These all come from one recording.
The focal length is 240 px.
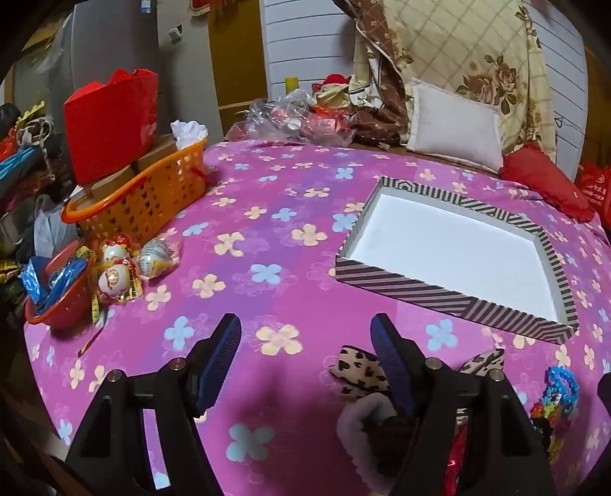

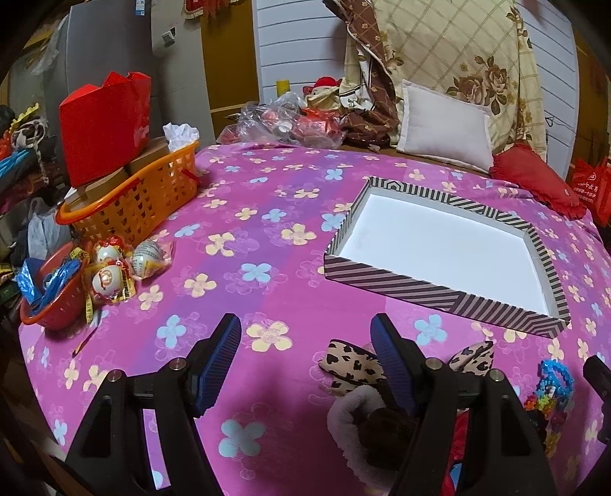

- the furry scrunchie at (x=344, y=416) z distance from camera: 0.117 m
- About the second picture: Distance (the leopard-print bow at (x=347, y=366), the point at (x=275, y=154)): 0.629 m
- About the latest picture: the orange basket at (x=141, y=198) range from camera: 0.325 m
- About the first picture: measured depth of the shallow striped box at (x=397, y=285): 0.219 m
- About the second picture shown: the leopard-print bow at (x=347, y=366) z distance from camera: 0.156 m
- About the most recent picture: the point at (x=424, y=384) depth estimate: 0.066 m
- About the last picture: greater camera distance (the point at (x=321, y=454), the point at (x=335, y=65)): the point at (x=335, y=65)
